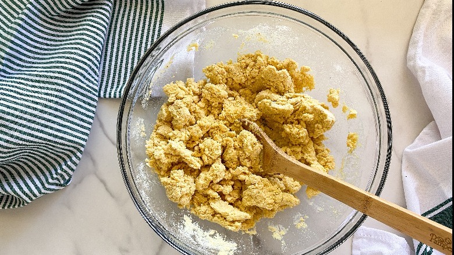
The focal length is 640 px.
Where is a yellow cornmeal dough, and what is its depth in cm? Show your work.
Pixel: (231, 151)
Edges: (167, 194), (312, 81)
Apparent size = √((312 − 167)² + (194 − 81)²) = 184 px
Real size ≈ 18.8 cm
Distance from the camera = focal length × real size ÷ apparent size = 640 × 18.8 ÷ 184 = 65.4 cm
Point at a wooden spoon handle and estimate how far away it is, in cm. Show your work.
Pixel: (364, 202)
Edges: (264, 153), (451, 244)
Apparent size = √((451 − 264)² + (244 − 153)²) = 208 px
Real size ≈ 18.6 cm
Distance from the camera = focal length × real size ÷ apparent size = 640 × 18.6 ÷ 208 = 57.2 cm
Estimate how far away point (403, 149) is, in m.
0.716
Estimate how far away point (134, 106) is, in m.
0.675
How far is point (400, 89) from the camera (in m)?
0.720
